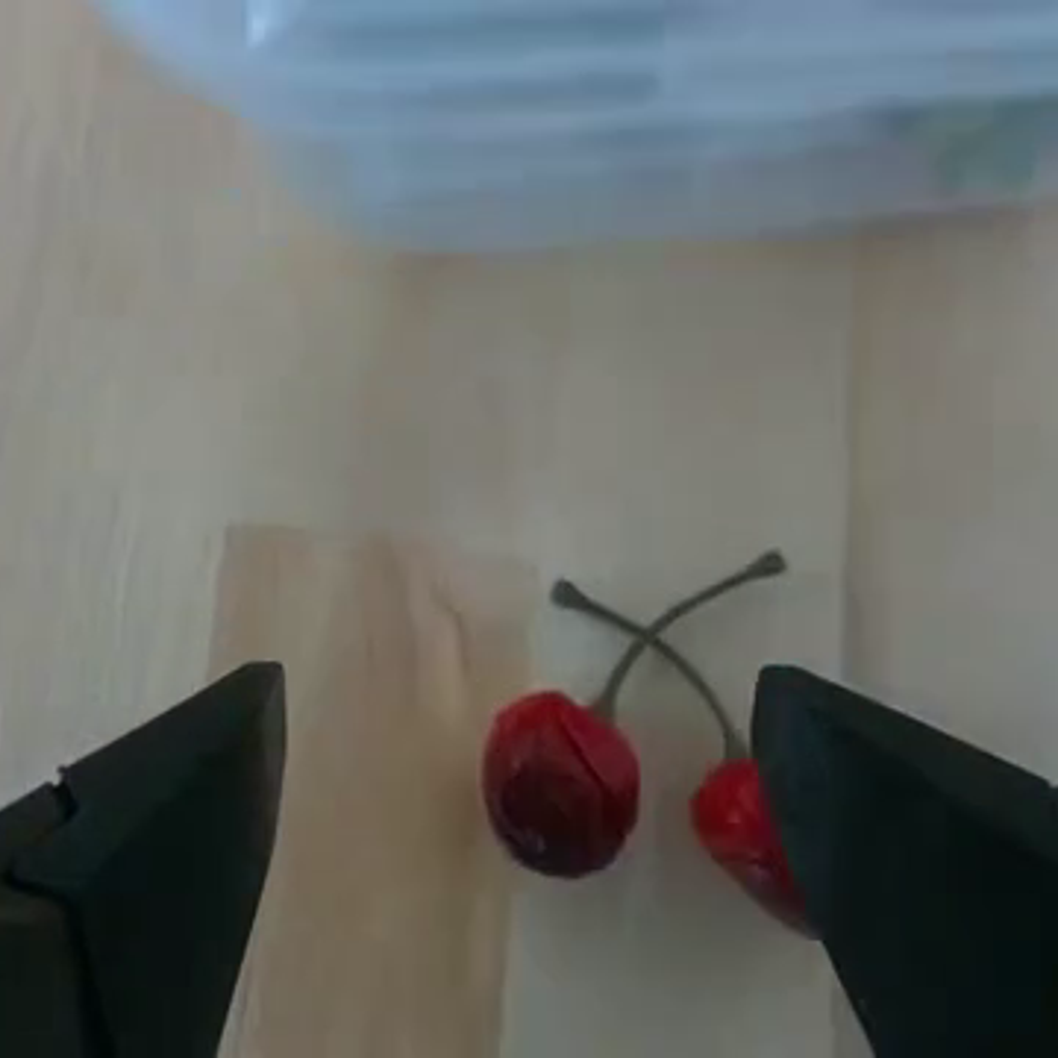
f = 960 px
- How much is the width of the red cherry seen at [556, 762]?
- 1.9 cm or so.
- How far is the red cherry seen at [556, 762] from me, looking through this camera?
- Close to 11.5 cm.
